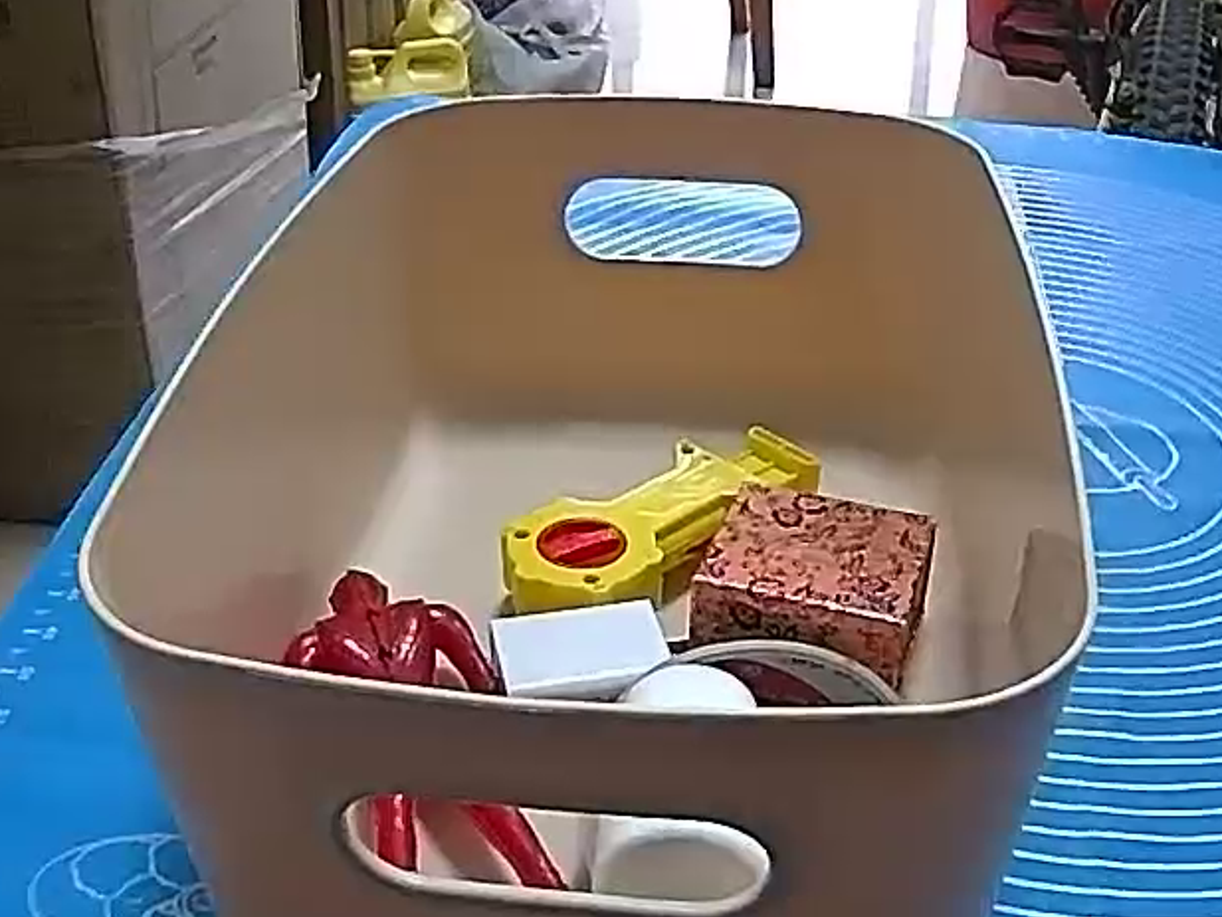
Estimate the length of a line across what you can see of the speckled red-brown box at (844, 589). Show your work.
True size: about 6.1 cm
Edge pixels: (702, 554), (923, 609)
Size in pixels = sqrt((923 - 702)^2 + (609 - 554)^2) = 228 px
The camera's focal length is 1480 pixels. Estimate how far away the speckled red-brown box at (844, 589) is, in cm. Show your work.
Distance from the camera = focal length * true size / size in pixels = 1480 * 6.1 / 228 = 39.6 cm
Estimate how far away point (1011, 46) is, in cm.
223.6
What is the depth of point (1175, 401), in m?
0.552
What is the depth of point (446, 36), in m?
1.767
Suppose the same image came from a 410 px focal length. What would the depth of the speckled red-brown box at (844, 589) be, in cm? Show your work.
Distance from the camera = focal length * true size / size in pixels = 410 * 6.1 / 228 = 11.0 cm
